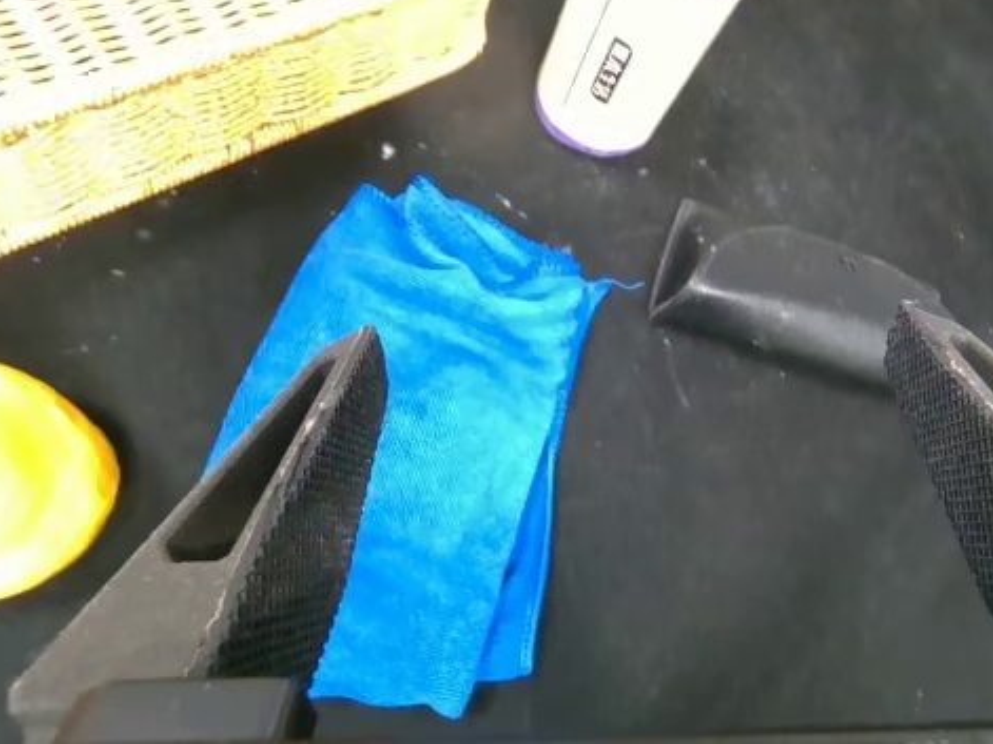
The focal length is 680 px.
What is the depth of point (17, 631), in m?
0.21
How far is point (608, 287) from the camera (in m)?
0.32
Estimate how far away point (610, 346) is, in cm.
30.9
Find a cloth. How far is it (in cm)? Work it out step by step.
Location: (426, 449)
Edges: (342, 696), (446, 197)
Span in pixels = √((446 − 342)² + (696 − 197)²) = 510 px
True span ≈ 18.6 cm
Distance = focal length × true span / span in pixels = 680 × 18.6 / 510 = 24.8 cm
